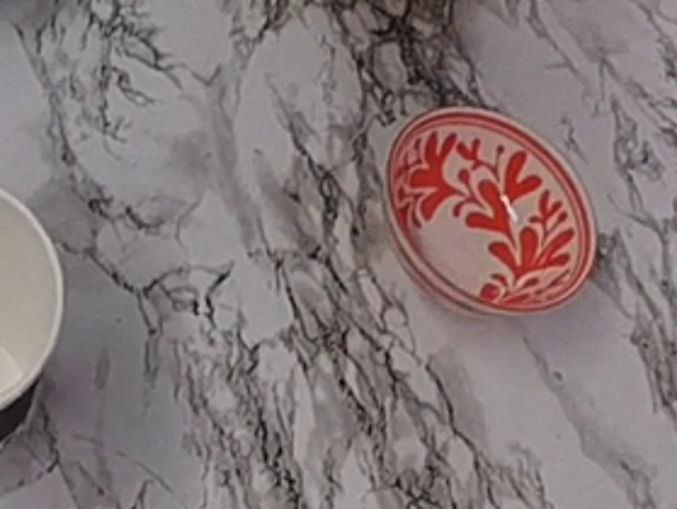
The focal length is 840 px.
1. Distance of the spot at <639, 342> from camera < 0.9 m?
yes
2. Distance of the spot at <445, 246> from camera < 0.2 m?
no
3. Distance of the spot at <151, 425> from camera < 0.7 m?
yes
4. Distance of the spot at <452, 495> from camera < 0.57 m?
yes
5. Distance of the spot at <333, 13> from camera < 0.76 m?
yes
6. Distance of the spot at <357, 241> from camera < 0.18 m?
no
